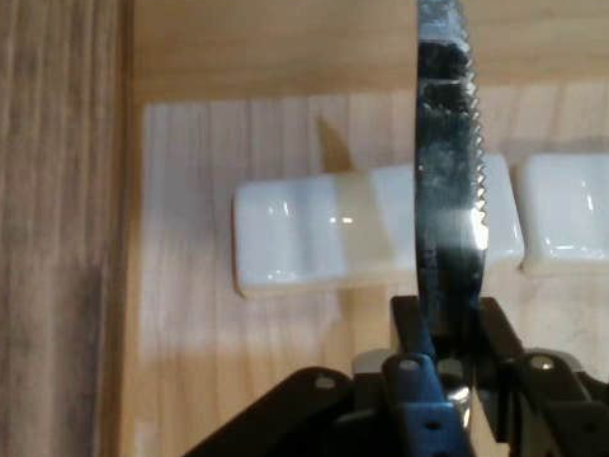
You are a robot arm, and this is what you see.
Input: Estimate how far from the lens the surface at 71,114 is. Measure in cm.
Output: Close to 20.3 cm.
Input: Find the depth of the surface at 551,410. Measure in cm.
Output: That's 11.6 cm.
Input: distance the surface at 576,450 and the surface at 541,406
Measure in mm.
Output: 15 mm or so.
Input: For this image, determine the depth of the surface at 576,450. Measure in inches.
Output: About 4.1 in from the camera.
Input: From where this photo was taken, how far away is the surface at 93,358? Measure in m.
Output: Maybe 0.188 m.
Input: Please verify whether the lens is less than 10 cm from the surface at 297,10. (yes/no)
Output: no
